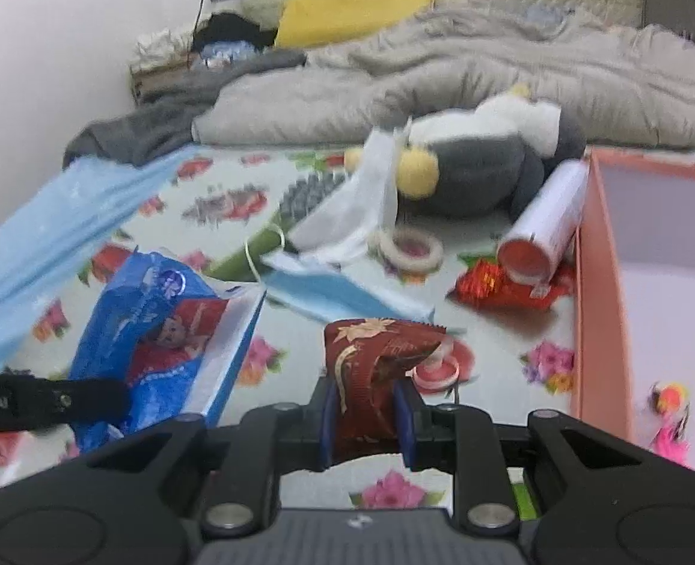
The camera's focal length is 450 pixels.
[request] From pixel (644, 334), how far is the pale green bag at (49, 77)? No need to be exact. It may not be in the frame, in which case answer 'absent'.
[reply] absent
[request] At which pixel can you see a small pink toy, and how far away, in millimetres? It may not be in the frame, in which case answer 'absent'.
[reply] (671, 414), 249 millimetres
